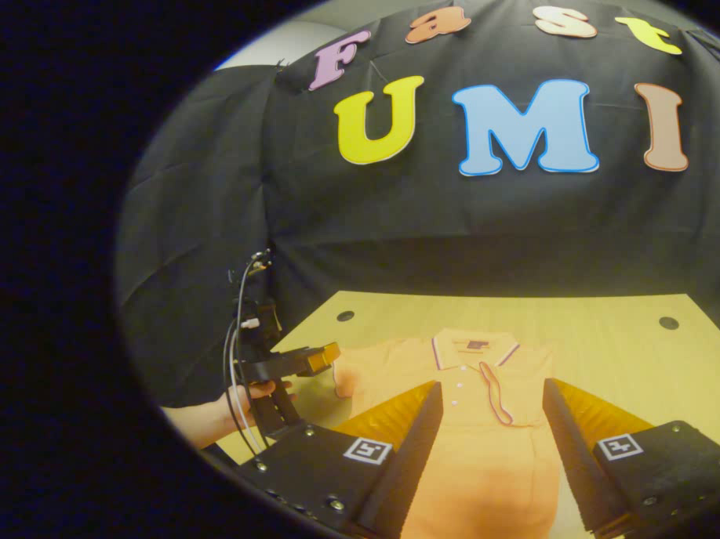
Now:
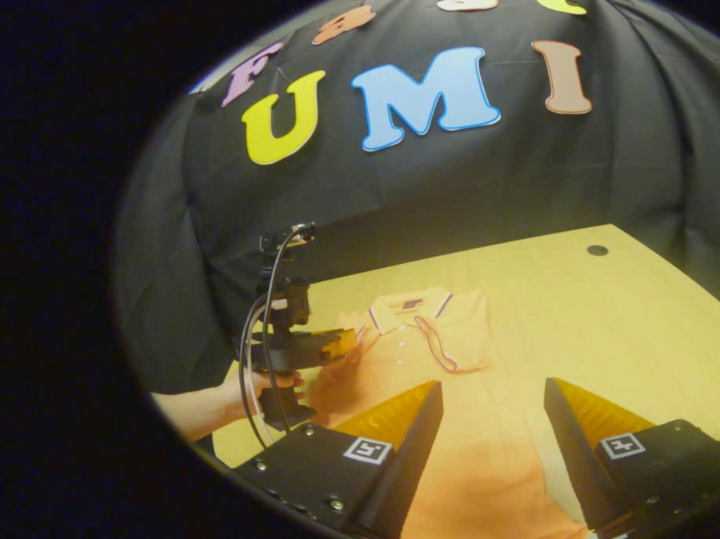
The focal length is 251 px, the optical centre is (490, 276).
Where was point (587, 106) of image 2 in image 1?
[683, 164]
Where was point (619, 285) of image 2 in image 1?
[682, 363]
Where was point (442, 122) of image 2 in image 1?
[542, 161]
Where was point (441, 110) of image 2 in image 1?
[542, 148]
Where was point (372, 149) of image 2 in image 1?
[469, 174]
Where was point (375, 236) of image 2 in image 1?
[453, 265]
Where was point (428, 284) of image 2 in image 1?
[498, 328]
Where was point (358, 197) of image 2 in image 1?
[445, 222]
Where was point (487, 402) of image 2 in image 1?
[529, 461]
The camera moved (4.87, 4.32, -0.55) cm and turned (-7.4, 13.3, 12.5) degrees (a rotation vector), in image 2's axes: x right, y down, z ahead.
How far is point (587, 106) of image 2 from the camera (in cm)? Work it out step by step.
In image 1: (683, 164)
Lens distortion: too large to triangulate
Depth by eye ≈ 51.0 cm
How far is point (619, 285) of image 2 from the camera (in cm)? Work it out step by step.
In image 1: (682, 363)
Lens distortion: too large to triangulate
Depth by eye ≈ 45.5 cm
